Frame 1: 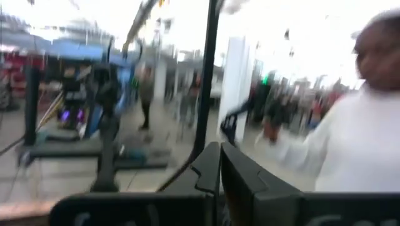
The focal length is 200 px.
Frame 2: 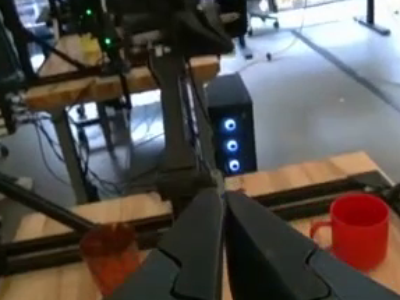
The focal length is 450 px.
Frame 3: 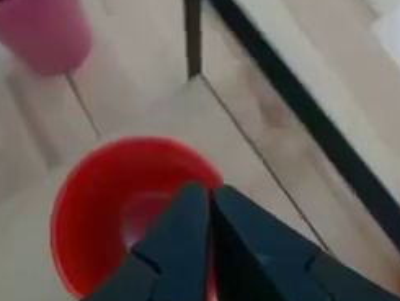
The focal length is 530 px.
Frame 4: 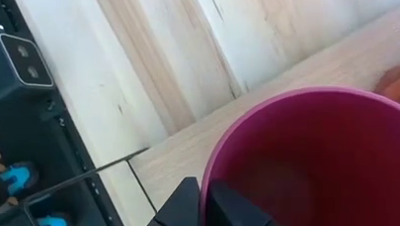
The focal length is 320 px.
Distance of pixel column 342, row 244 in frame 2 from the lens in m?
0.71 m.
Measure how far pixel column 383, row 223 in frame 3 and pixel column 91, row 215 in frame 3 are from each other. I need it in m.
0.16 m.
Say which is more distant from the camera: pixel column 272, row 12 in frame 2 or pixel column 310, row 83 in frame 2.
Pixel column 272, row 12 in frame 2.
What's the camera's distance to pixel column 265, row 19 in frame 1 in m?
3.66 m.
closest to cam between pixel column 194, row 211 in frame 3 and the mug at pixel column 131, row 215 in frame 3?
Pixel column 194, row 211 in frame 3.
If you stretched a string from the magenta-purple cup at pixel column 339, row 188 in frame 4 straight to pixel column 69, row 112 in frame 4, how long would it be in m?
0.22 m.
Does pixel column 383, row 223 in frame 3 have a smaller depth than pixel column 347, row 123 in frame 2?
Yes.
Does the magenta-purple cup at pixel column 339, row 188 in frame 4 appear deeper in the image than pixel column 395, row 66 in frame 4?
No.
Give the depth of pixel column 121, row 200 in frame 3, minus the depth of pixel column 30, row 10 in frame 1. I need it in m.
-2.69 m.
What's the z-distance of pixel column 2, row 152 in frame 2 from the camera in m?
3.14 m.
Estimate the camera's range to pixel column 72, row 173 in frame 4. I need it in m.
0.27 m.
